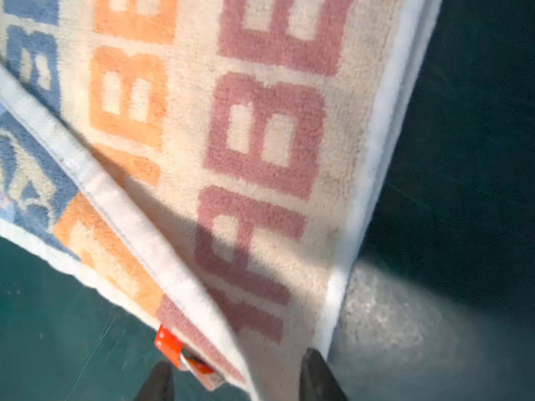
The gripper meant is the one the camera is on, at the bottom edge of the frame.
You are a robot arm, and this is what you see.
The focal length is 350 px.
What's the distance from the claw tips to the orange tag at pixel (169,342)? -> 6.5 cm.
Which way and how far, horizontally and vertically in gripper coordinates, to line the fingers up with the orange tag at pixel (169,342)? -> Left 2.1 cm / down 4.0 cm.
